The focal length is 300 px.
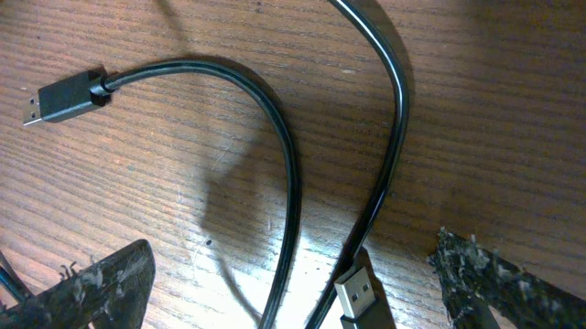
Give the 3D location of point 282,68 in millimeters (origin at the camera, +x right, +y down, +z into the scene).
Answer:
(-3, -32, 101)

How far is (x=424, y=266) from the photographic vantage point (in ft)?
0.32

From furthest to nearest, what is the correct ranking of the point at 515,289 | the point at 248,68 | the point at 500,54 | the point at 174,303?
the point at 174,303, the point at 248,68, the point at 500,54, the point at 515,289

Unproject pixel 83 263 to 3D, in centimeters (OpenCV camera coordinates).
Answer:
(-9.7, 4.7, 13.8)

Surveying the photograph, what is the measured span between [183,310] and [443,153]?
0.393 ft

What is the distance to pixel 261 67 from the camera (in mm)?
103

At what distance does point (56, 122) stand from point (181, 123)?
0.06 metres

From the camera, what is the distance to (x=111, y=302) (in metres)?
0.07

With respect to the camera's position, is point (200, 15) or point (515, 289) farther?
point (200, 15)

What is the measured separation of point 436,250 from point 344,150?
43 millimetres

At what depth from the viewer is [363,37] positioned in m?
0.09

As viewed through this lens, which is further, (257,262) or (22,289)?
(22,289)

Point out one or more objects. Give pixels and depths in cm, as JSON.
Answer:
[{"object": "metal-tipped plug", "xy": [360, 293], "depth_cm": 9.6}]

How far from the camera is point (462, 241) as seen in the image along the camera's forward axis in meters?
0.08

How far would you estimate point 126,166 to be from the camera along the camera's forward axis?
12.4 cm

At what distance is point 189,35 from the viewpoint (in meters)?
0.11

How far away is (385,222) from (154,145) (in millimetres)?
93

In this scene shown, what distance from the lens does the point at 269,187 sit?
108 mm
